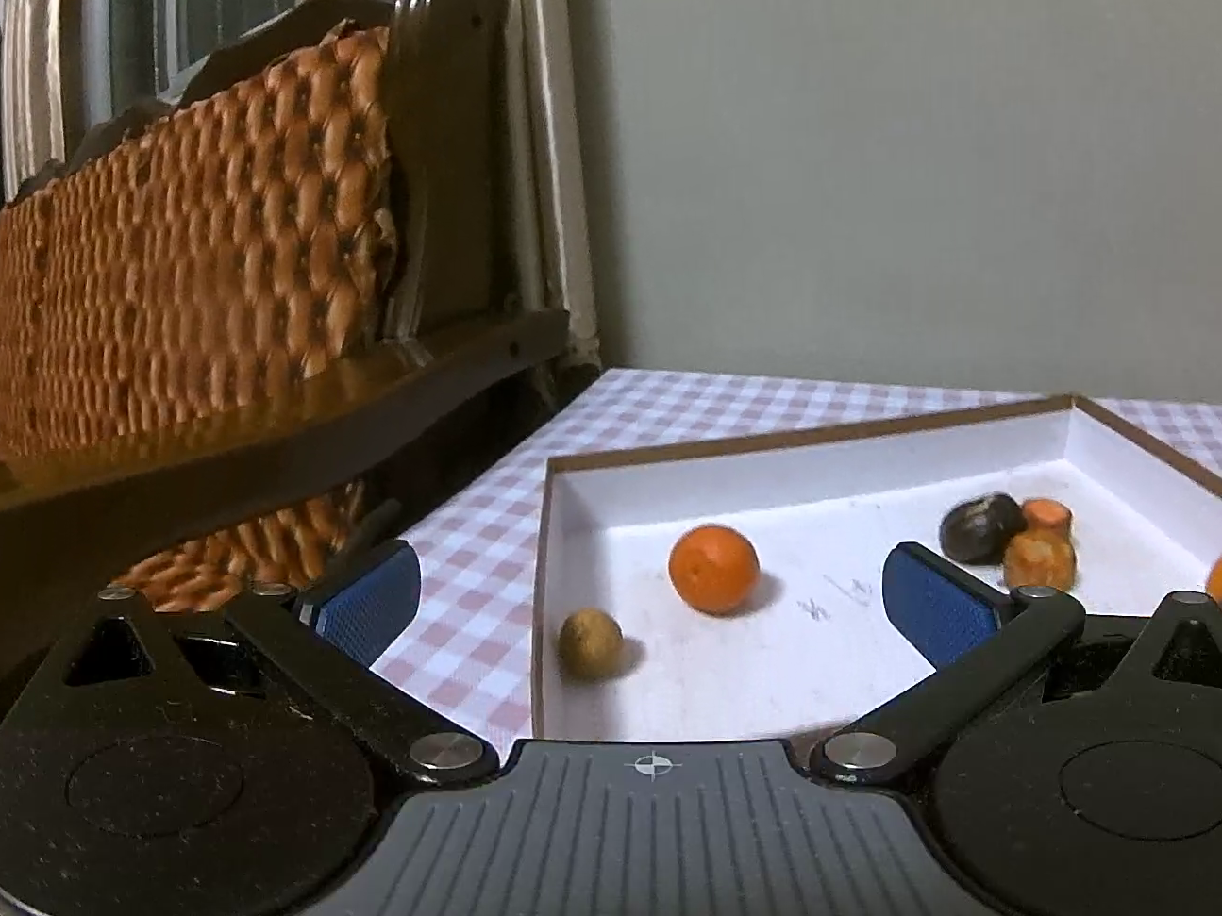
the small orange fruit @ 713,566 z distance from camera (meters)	0.29
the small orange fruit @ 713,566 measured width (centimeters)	4
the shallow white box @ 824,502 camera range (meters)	0.38
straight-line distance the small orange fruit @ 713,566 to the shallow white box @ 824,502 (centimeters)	12
